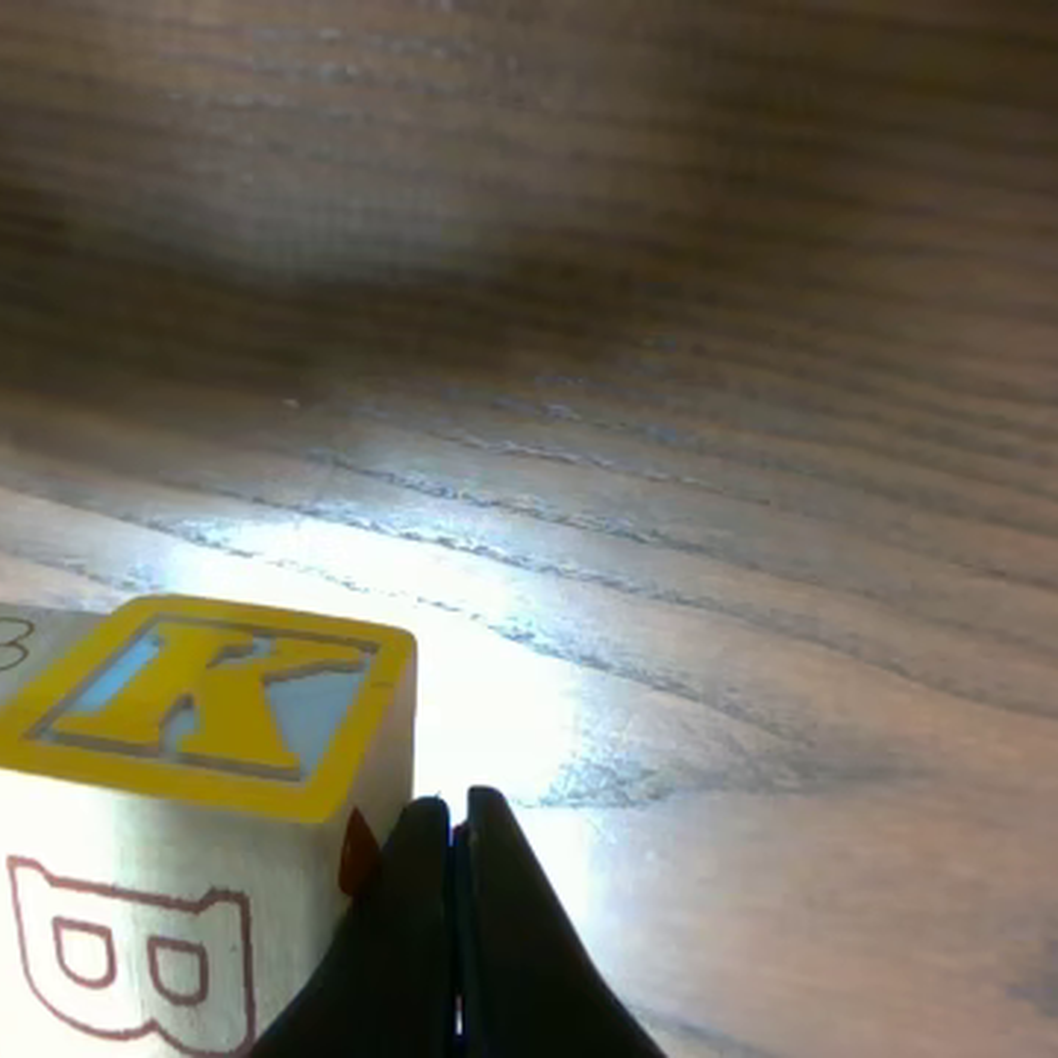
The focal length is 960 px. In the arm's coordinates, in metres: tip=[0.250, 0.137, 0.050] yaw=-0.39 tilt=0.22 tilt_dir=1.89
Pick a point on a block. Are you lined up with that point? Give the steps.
Block: at (183, 780)
Spot straight below the gripper: (490, 637)
Offset right in the image ≈ -0.017 m
Offset up in the image ≈ 0.019 m, ignoring height (the point only appears below the landing spot because of the viewpoint)
Image right, in the arm's axes = (cos(yaw), sin(yaw)) = (cos(-0.39), sin(-0.39)) = (0.925, -0.380)
Image up, in the arm's axes = (-sin(yaw), cos(yaw)) = (0.380, 0.925)
Move = offset right * image right + offset up * image up = -0.017 * (0.925, -0.380) + 0.019 * (0.380, 0.925) = (-0.009, 0.024) m
Goal = tip + move = (0.250, 0.137) + (-0.009, 0.024) = (0.241, 0.161) m
Distance to move = sqrt((-0.009)^2 + 0.024^2) = 0.026 m
Lined up (within 0.02 m)? 0.026 >= 0.02, so no
